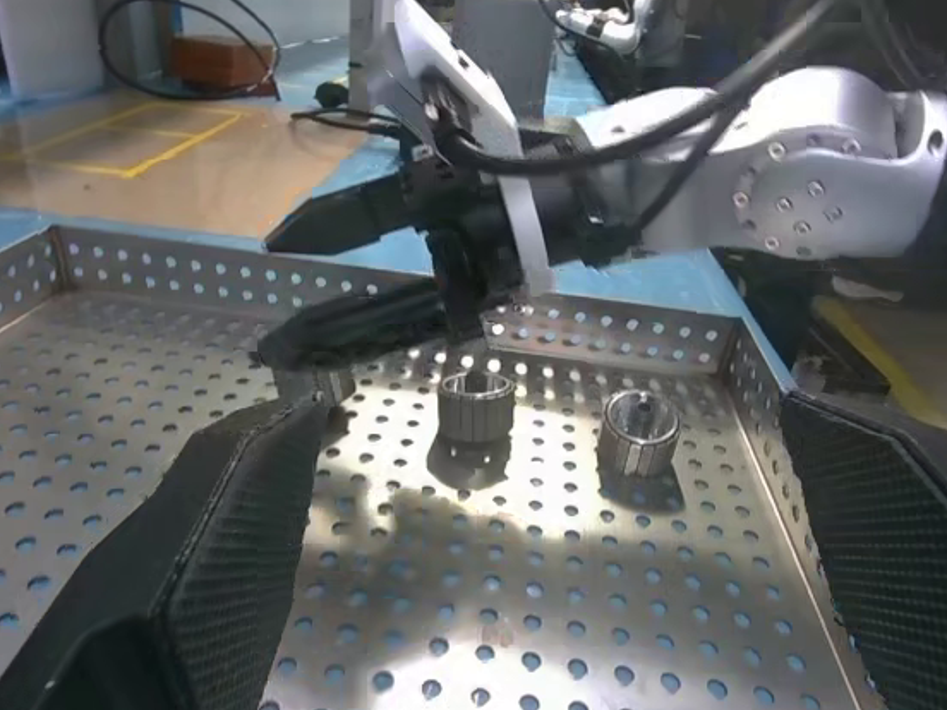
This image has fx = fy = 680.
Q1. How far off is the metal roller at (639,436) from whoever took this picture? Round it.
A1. The depth is 30 centimeters.

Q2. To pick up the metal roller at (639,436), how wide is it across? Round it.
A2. Maybe 3 centimeters.

